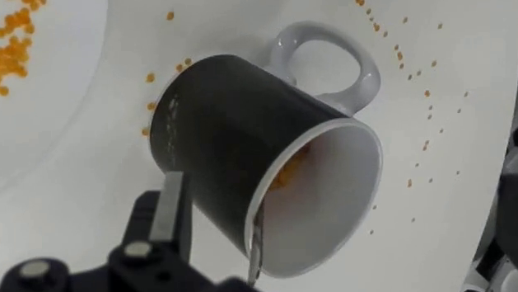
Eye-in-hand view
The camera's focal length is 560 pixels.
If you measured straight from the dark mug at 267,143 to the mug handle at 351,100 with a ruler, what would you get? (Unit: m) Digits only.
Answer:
0.055
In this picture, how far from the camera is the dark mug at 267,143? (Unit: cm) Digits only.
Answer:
25.4
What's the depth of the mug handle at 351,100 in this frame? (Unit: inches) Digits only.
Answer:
11.1
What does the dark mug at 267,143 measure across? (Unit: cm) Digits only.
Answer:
11.5
